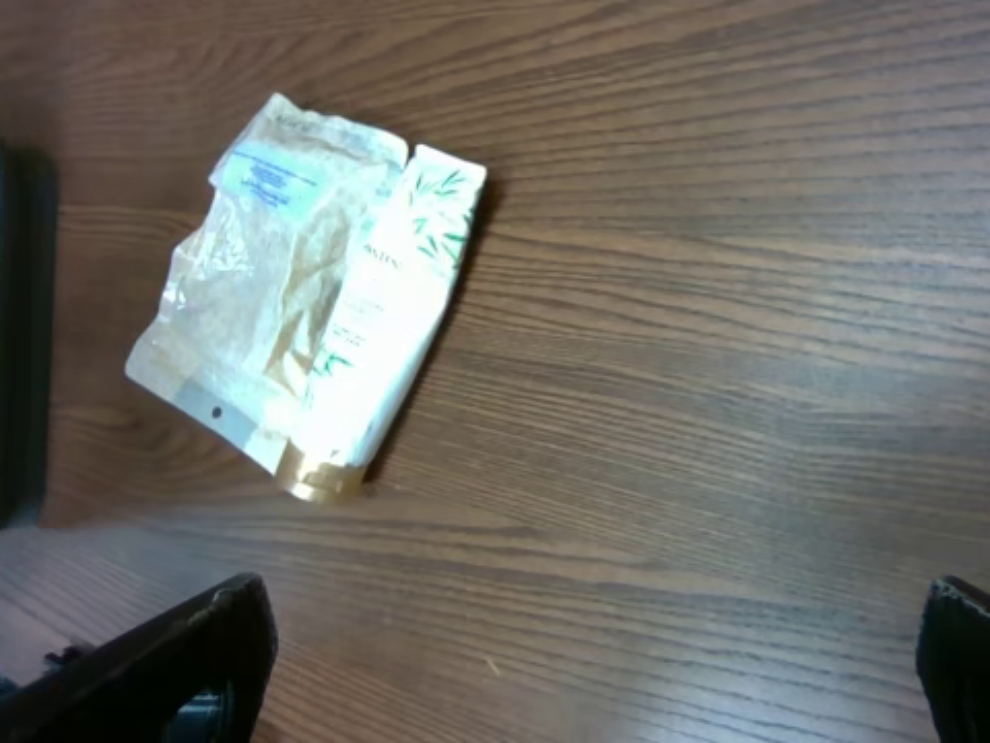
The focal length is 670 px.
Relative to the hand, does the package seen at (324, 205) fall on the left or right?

left

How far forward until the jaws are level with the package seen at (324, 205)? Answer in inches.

13.1

